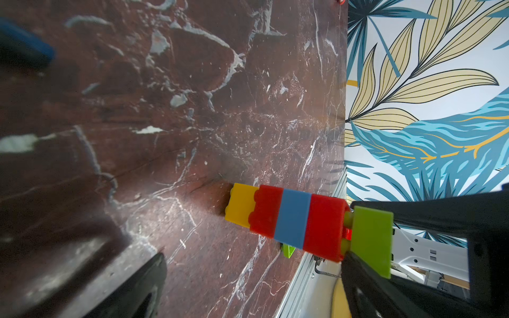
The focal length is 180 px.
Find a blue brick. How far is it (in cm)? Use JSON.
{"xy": [294, 209], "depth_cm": 12.5}
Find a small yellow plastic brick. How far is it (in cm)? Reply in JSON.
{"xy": [239, 209], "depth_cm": 15.4}
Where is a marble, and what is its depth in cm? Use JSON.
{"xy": [186, 97], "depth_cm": 12.6}
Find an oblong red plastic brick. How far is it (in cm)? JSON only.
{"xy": [262, 219], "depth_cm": 13.6}
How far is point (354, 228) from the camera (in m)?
0.10
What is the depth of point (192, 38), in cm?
12.6
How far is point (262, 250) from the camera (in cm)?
22.7
